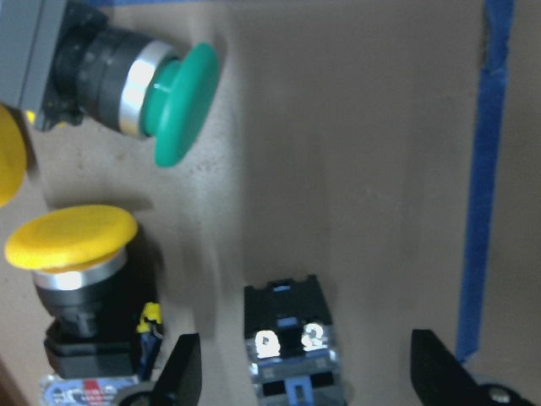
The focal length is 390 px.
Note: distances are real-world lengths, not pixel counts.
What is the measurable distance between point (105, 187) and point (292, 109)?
0.074 meters

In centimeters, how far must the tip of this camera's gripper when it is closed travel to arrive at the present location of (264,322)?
3.5

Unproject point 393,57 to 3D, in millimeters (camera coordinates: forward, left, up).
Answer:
(135, -41, 50)

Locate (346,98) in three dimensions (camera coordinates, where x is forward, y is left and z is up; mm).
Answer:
(138, -26, 37)

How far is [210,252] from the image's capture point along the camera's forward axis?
0.154m

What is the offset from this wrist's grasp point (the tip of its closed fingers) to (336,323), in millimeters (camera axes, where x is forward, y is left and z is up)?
(5, -15, 7)

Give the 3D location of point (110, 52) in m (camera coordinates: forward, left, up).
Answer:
(0.108, 0.045, 0.042)

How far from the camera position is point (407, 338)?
16.9cm

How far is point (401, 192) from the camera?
149 millimetres

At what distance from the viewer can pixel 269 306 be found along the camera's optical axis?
14.1 cm

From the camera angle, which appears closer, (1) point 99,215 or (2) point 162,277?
(1) point 99,215

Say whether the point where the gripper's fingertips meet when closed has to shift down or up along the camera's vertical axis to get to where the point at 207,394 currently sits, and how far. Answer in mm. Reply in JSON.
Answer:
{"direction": "down", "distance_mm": 27}

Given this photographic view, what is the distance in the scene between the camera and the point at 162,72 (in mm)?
112

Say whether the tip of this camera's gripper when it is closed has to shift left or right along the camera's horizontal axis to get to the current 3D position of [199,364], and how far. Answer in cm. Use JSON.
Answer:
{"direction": "left", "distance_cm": 4.0}

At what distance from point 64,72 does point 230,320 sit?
10.9cm

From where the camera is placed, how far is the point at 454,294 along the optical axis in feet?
0.535

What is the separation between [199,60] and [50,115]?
4.6 cm

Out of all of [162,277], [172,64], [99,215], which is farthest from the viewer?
[162,277]

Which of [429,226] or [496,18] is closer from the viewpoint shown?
[496,18]

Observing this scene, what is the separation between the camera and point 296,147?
143mm

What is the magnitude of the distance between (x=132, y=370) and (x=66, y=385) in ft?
0.082

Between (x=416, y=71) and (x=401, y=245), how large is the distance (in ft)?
0.215

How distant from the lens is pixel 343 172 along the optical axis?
0.146 meters

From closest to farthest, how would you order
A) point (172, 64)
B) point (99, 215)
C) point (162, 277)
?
1. point (172, 64)
2. point (99, 215)
3. point (162, 277)

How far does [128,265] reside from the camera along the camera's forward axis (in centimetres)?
15.3

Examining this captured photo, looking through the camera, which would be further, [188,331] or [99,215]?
[188,331]

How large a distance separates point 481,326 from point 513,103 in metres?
0.093
